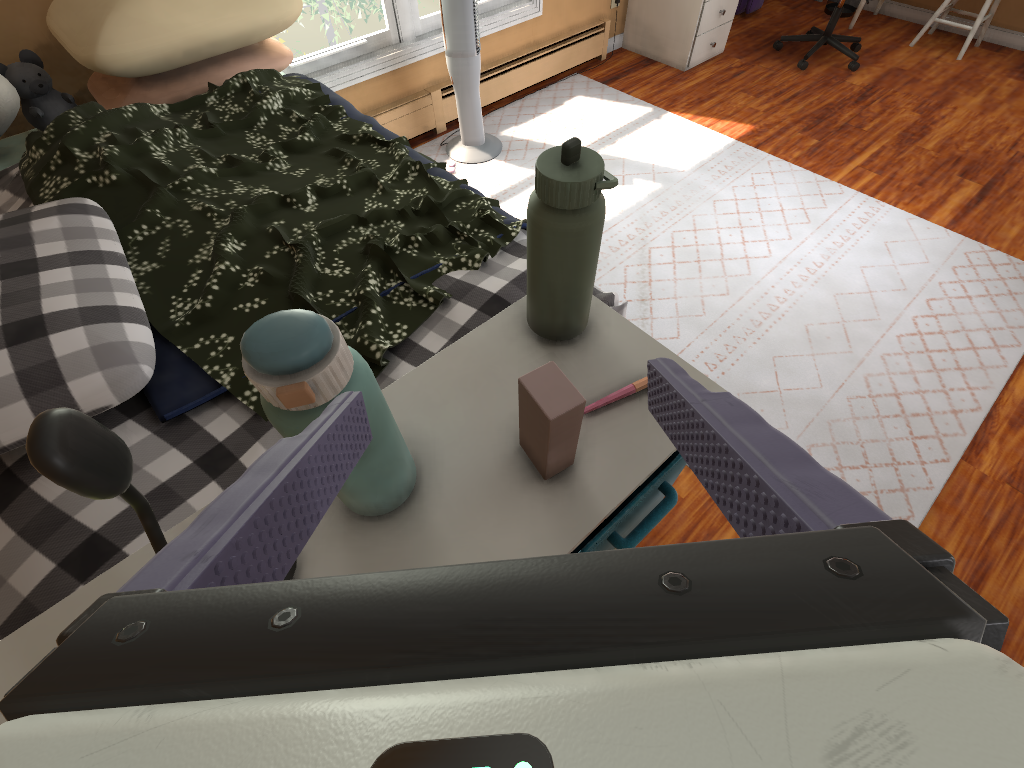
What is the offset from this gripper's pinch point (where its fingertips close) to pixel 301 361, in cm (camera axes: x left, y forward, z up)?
(13.7, 9.9, 2.2)

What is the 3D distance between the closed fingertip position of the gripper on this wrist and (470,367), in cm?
40.4

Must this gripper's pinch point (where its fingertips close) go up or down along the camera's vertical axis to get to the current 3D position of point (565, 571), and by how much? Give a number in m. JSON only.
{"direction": "down", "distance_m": 0.022}

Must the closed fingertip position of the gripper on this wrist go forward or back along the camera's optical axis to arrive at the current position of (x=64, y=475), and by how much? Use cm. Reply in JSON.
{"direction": "forward", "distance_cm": 6.3}

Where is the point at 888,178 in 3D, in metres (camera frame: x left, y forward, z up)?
(-1.917, 2.363, 1.047)

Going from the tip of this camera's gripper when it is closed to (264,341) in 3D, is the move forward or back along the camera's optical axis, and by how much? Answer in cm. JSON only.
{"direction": "forward", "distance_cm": 9.8}

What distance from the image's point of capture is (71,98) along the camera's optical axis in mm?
1515

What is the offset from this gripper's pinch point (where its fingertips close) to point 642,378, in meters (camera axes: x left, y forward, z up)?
(-0.165, 0.369, 0.014)

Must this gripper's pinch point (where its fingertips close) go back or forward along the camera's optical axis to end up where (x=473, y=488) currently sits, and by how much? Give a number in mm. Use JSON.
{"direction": "forward", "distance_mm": 306}

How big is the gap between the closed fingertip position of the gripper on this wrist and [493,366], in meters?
0.402

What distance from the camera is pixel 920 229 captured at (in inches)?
83.69

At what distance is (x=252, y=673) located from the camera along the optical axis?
6.2 cm

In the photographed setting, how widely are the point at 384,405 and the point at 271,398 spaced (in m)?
0.098

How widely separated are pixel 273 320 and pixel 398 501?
0.808 ft

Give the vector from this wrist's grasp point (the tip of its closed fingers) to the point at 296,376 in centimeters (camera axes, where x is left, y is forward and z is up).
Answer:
(14.2, 10.4, 1.2)

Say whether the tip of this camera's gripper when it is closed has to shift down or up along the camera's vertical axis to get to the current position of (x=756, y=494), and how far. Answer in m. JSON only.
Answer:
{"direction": "down", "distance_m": 0.020}

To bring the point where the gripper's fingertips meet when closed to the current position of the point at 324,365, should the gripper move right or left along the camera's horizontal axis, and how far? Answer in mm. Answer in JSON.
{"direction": "left", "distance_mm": 125}

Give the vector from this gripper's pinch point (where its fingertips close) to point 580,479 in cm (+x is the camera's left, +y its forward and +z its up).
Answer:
(-7.9, 30.9, -9.9)

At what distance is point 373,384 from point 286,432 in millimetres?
72

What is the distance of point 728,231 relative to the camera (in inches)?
84.64
